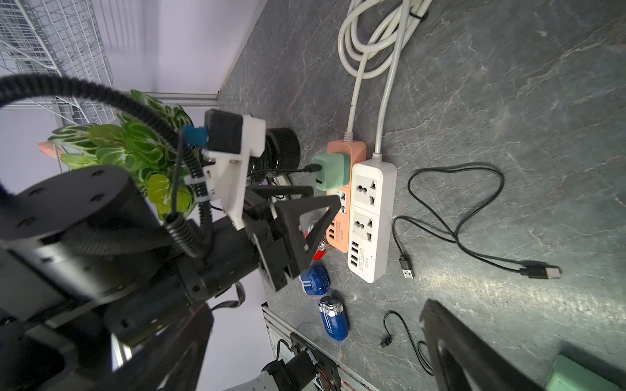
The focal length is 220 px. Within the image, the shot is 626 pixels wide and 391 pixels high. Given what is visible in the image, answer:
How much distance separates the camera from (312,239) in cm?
20.3

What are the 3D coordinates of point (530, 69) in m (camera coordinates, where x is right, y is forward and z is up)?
(0.170, 0.172, 0.088)

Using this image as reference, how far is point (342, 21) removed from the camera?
29.7 centimetres

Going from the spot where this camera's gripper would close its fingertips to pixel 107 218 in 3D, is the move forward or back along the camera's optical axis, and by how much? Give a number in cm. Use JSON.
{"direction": "forward", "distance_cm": 2.5}

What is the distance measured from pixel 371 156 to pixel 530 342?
0.239 meters

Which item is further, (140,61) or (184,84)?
(184,84)

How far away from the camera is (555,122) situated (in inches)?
6.61

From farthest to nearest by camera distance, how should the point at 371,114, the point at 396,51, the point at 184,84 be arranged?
1. the point at 184,84
2. the point at 371,114
3. the point at 396,51

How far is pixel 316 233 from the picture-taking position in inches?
8.15

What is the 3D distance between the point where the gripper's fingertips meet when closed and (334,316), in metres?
0.356

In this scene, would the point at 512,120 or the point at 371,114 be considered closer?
the point at 512,120

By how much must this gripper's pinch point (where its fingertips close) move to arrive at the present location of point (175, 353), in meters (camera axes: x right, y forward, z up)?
(-0.049, -0.020, -0.002)

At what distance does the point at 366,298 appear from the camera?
36.9cm

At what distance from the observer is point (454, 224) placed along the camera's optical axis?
238 mm

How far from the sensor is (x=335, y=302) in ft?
1.364

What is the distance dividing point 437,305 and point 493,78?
0.656 feet

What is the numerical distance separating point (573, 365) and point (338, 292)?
0.301 m

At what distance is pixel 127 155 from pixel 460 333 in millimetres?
312

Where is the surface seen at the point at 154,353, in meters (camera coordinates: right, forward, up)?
(-0.049, 0.067, -0.047)

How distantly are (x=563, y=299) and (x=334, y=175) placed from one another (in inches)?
9.15

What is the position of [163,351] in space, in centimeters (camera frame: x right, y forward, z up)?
(-4.8, 7.0, -4.8)

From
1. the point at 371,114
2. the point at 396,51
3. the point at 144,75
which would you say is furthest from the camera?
the point at 144,75

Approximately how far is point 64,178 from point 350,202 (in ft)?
0.889

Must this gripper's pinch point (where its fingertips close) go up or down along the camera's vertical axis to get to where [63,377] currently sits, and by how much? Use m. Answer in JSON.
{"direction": "down", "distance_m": 0.041}

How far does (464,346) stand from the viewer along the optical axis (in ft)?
0.214

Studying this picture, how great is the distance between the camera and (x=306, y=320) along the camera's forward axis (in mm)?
557
